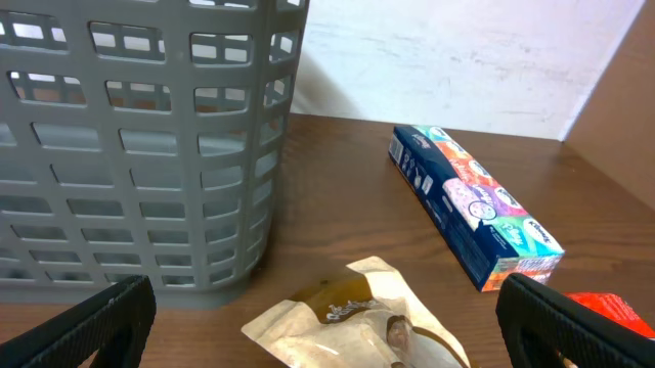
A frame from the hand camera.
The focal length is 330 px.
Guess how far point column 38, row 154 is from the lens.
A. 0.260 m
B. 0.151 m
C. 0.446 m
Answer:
B. 0.151 m
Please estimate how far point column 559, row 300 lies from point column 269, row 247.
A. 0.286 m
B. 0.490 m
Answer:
A. 0.286 m
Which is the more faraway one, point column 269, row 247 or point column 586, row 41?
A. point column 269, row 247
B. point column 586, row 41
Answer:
B. point column 586, row 41
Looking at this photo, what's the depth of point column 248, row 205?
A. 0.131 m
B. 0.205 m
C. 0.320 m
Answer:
B. 0.205 m
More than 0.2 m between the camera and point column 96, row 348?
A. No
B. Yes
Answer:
A. No
